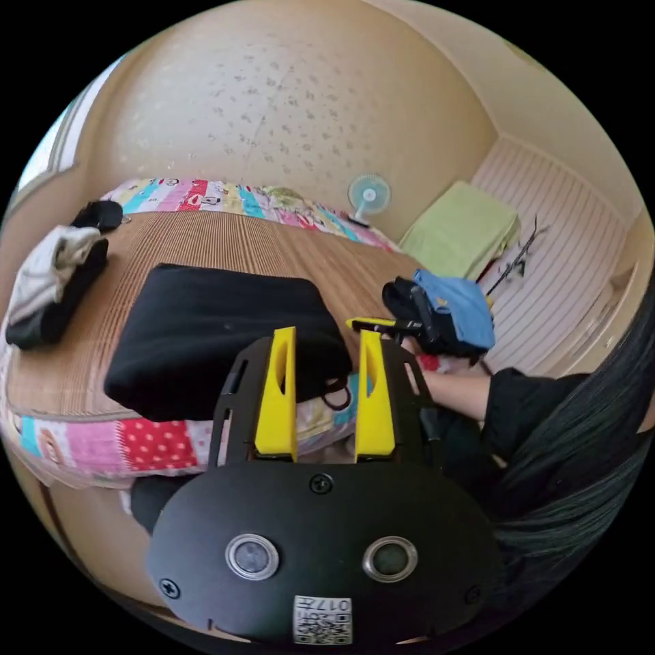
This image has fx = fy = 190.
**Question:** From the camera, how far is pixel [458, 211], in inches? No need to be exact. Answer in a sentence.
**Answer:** From the lens, pixel [458, 211] is about 72 in away.

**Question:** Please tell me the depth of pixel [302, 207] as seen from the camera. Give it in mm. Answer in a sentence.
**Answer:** From where the picture was taken, pixel [302, 207] is about 1278 mm away.

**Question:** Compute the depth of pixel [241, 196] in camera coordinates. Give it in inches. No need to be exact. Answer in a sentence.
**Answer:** Relative to the camera, pixel [241, 196] sits at a depth of 40 in.

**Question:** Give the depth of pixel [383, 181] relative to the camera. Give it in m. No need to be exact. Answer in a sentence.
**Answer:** In camera coordinates, pixel [383, 181] has a depth of 1.34 m.

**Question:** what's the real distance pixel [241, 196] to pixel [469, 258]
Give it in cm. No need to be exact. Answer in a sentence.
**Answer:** The Euclidean distance from pixel [241, 196] to pixel [469, 258] measures 234 cm.

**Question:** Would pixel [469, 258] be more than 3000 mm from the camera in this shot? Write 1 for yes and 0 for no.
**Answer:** 0

